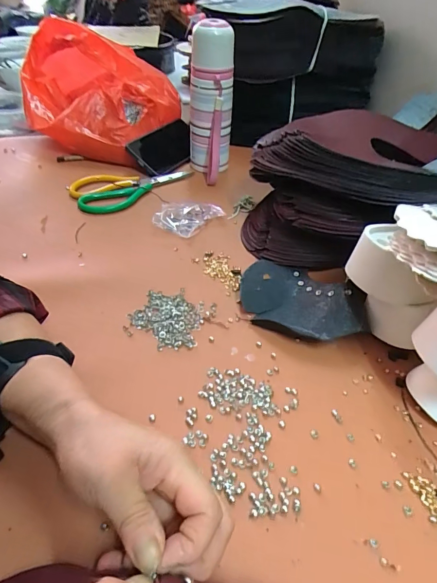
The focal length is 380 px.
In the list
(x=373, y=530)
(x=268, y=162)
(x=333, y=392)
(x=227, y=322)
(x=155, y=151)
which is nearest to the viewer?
(x=373, y=530)

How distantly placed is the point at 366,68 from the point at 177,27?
965mm

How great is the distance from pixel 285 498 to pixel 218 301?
20.6cm

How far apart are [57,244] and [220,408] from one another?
0.30 m

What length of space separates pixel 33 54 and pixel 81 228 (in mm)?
427

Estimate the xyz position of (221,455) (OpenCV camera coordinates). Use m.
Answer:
(0.002, 0.128, 0.295)

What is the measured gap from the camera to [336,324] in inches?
14.39

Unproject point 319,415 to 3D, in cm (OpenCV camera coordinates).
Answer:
(8.7, 10.7, 32.5)

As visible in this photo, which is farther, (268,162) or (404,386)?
(268,162)

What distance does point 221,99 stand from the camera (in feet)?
1.86

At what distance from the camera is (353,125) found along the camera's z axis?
482mm

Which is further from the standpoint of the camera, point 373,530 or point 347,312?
point 347,312

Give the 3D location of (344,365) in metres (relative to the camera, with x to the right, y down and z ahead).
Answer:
(0.123, 0.072, 0.366)

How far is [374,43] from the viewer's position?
0.61m

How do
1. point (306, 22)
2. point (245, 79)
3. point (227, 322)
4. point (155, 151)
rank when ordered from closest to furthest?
point (227, 322), point (306, 22), point (245, 79), point (155, 151)

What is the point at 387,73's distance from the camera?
63.7 cm

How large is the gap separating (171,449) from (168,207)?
1.230ft

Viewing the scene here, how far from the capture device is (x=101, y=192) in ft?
1.85

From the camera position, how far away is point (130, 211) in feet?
1.76

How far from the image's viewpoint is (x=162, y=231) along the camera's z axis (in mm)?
504

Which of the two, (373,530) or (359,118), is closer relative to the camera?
(373,530)

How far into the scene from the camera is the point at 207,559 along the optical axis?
8.13 inches

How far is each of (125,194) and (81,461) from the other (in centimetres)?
43.4
